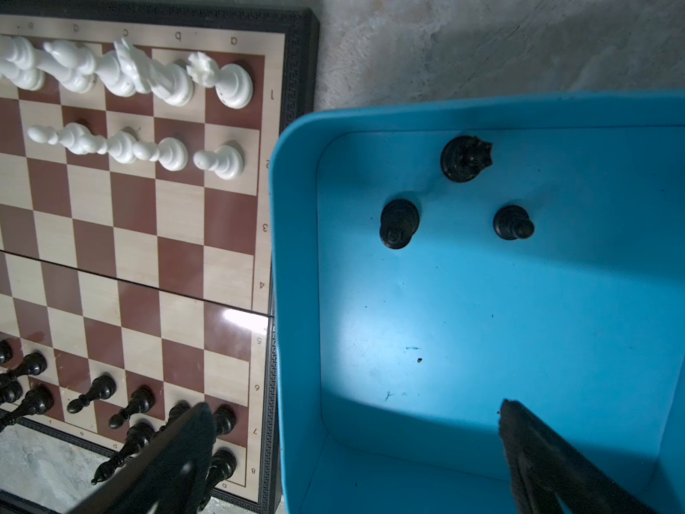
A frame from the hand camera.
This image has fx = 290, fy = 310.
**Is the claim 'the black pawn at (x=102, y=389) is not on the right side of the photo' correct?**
Yes.

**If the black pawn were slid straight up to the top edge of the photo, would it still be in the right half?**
No.

